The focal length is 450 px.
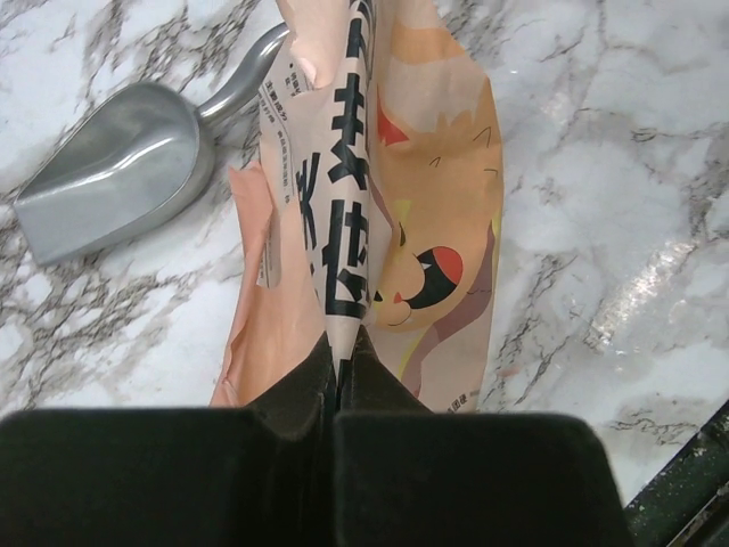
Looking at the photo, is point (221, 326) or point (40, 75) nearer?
point (221, 326)

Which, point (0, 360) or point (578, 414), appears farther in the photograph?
point (0, 360)

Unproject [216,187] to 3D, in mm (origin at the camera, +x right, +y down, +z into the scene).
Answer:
(-100, -61, 295)

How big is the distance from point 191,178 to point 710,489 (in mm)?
335

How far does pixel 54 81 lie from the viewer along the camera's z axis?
0.33m

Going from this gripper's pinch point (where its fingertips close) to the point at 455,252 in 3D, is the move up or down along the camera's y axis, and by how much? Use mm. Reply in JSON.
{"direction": "up", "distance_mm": 29}

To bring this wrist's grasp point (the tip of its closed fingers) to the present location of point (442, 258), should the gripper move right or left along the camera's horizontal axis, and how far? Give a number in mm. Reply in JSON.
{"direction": "right", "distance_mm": 34}

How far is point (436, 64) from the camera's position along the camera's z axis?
0.517ft

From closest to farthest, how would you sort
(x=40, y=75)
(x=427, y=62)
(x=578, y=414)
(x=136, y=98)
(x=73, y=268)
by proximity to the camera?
(x=427, y=62) < (x=578, y=414) < (x=136, y=98) < (x=73, y=268) < (x=40, y=75)

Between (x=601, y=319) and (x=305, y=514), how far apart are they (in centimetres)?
23.2

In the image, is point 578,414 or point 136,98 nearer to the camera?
point 578,414

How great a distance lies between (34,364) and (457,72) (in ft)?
1.08

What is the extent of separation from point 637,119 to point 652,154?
23mm

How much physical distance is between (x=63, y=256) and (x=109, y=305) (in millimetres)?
42

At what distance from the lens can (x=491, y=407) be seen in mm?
252

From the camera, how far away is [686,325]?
240mm

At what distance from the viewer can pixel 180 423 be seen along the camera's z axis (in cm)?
3.4

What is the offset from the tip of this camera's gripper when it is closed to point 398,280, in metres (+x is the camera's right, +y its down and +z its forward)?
(0.017, -0.018, 0.005)

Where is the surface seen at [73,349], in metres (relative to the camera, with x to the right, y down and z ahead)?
(-0.201, 0.048, 0.301)

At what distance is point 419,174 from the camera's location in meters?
0.16

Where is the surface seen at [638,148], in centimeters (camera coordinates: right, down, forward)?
(15.5, -7.5, 25.3)

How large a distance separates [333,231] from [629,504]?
0.780 ft

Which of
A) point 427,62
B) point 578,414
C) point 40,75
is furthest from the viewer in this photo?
point 40,75

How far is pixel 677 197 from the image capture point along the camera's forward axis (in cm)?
24.7

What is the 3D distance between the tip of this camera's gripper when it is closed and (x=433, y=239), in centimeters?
4.7

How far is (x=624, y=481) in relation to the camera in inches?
9.30

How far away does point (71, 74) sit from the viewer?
0.33 metres
